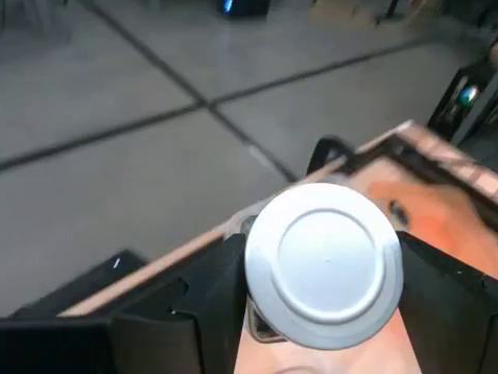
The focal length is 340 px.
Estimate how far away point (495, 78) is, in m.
1.702
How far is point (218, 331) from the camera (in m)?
0.073
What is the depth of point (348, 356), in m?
0.430
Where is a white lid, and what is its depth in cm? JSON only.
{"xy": [324, 261], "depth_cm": 9.0}
